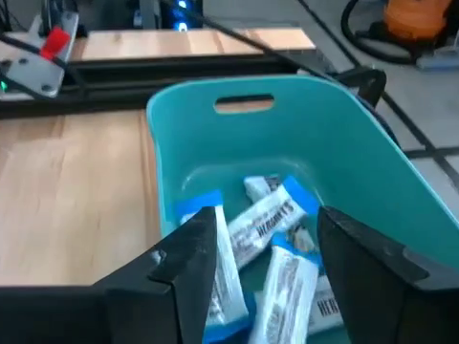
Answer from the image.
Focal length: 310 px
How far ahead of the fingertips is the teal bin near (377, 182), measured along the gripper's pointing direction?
0.091 m.
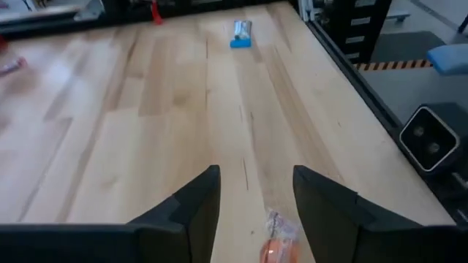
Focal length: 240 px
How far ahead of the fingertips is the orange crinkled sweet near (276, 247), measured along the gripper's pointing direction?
0.043 m.
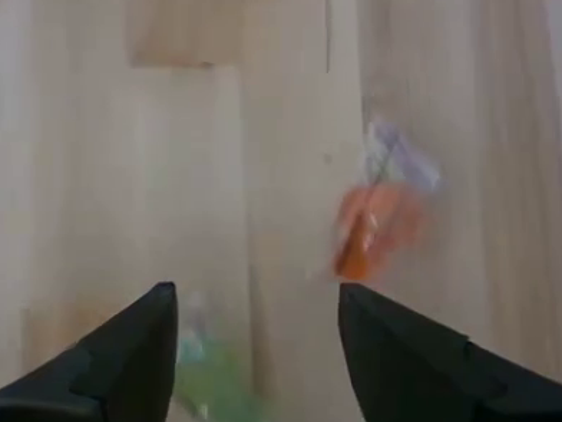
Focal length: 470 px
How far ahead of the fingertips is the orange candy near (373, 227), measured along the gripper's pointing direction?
0.055 m.
